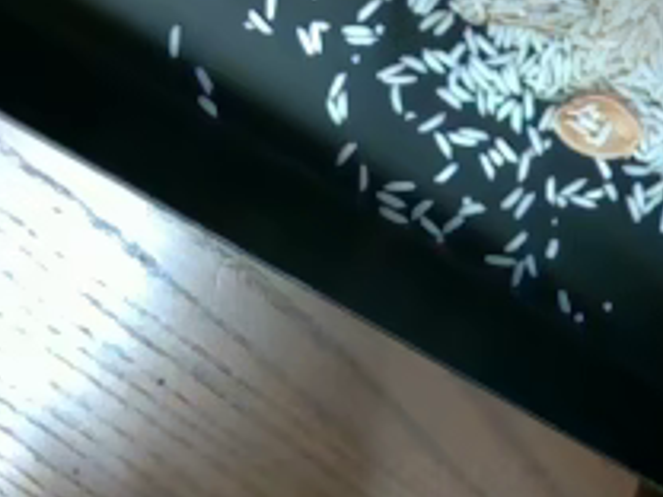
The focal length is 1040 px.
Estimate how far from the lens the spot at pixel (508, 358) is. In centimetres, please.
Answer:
22.2 cm
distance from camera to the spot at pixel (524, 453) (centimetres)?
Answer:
26.0 cm
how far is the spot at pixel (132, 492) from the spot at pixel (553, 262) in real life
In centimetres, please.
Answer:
12.0 cm
